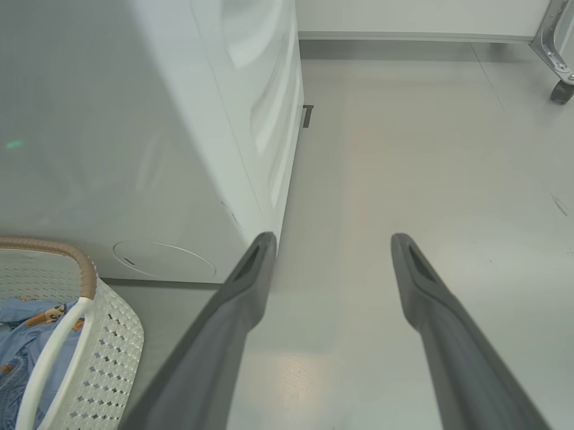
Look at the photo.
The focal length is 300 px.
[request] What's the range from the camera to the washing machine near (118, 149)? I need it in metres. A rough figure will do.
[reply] 0.20 metres
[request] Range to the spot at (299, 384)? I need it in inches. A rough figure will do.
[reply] 13 inches
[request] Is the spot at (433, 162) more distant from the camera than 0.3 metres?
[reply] Yes
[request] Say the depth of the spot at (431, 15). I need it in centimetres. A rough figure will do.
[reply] 60 centimetres
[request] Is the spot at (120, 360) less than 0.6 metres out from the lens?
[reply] Yes
